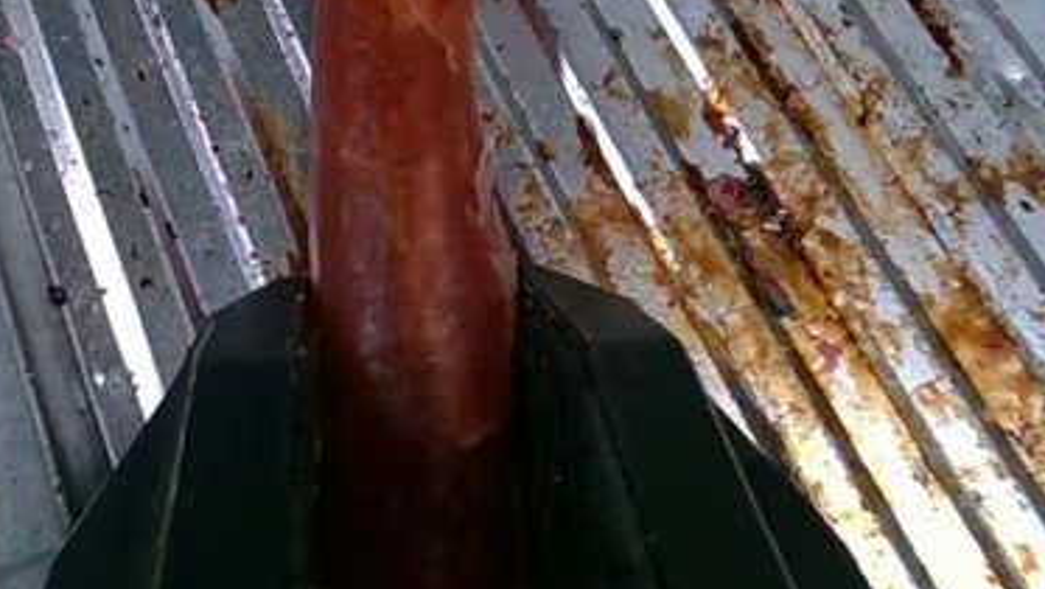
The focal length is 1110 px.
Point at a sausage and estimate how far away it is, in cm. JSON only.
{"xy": [416, 279], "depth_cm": 8.7}
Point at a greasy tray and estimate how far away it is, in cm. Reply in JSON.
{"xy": [875, 7], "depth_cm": 11.4}
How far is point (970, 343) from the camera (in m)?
0.10
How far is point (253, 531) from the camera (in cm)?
6.4
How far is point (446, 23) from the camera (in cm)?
9.8
